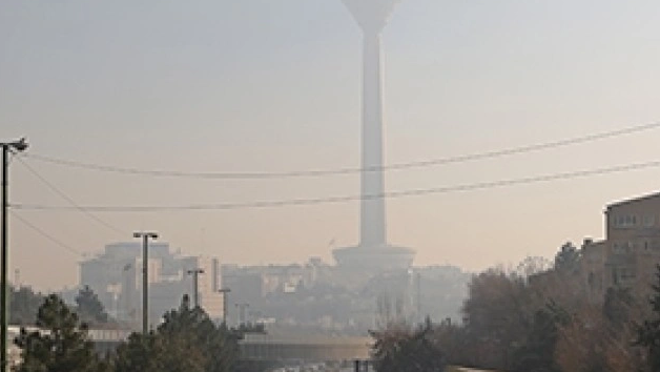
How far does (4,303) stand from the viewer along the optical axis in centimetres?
3868

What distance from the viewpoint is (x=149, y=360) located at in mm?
61105

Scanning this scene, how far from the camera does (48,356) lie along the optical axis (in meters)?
44.1

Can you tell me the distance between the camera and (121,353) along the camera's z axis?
62523mm

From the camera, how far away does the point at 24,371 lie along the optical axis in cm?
3986

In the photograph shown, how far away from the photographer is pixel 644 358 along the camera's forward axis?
69.9m

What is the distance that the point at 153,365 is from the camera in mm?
61377
